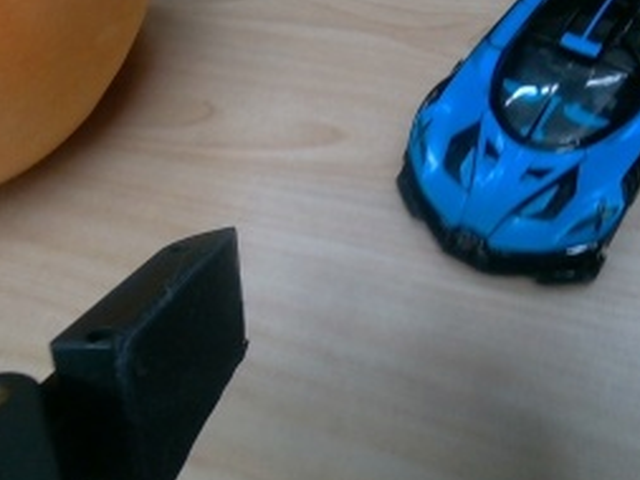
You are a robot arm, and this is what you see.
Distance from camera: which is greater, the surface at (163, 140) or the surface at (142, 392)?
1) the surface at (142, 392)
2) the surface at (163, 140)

2

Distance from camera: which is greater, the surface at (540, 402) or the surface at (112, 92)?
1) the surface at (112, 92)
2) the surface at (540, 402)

1

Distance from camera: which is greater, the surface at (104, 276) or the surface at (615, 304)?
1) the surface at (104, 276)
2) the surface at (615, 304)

1

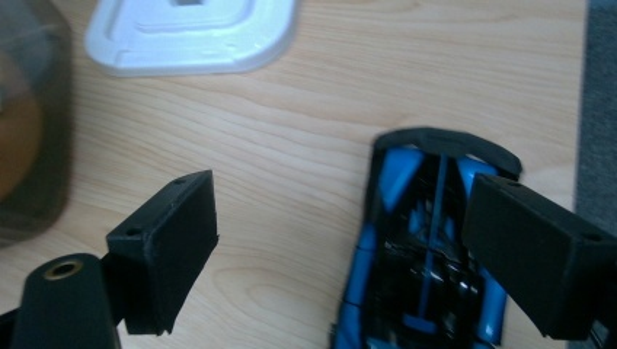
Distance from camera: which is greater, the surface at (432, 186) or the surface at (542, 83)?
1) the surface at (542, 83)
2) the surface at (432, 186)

1

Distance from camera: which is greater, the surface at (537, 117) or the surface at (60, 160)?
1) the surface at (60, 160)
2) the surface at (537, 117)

1

